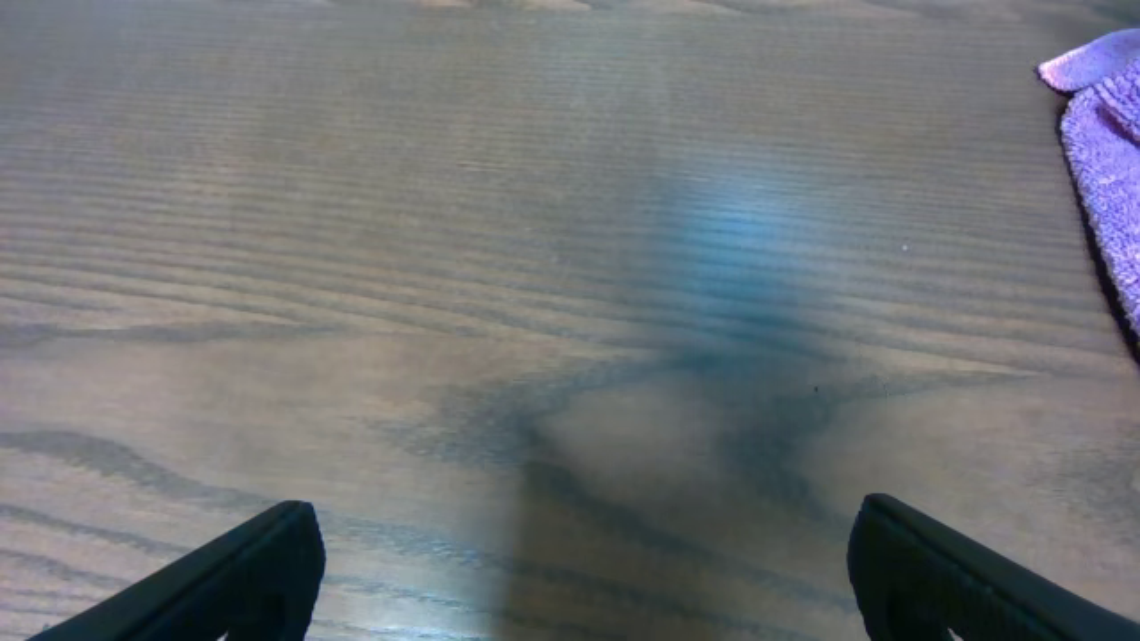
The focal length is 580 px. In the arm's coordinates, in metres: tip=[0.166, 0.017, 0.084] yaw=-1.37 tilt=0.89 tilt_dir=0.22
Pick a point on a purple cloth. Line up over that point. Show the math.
Purple cloth: pixel (1094, 72)
Spot straight below the gripper: (579, 556)
Gap right in the image ≈ 0.227 m
Gap up in the image ≈ 0.198 m
Image right, in the arm's axes = (cos(yaw), sin(yaw)) = (cos(-1.37), sin(-1.37)) = (0.199, -0.980)
Image up, in the arm's axes = (-sin(yaw), cos(yaw)) = (0.980, 0.199)
Move = gap right × image right + gap up × image up = 0.227 × (0.199, -0.980) + 0.198 × (0.980, 0.199) = (0.239, -0.183) m
New position = tip + move = (0.166, 0.017) + (0.239, -0.183) = (0.405, -0.166) m
Distance to move = √(0.239² + (-0.183)²) = 0.301 m
Lined up to begin with (within 0.02 m)? 0.301 ≥ 0.02, so no
